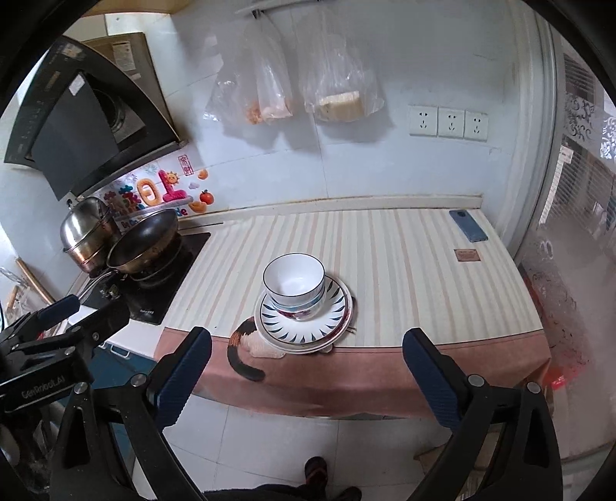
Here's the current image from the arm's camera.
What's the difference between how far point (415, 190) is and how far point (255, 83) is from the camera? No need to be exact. 23 cm
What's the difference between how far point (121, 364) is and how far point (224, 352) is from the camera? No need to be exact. 50 cm
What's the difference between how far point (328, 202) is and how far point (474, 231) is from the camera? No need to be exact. 18 cm
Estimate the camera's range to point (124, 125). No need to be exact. 50 cm
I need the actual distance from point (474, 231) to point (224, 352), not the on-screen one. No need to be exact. 75 cm
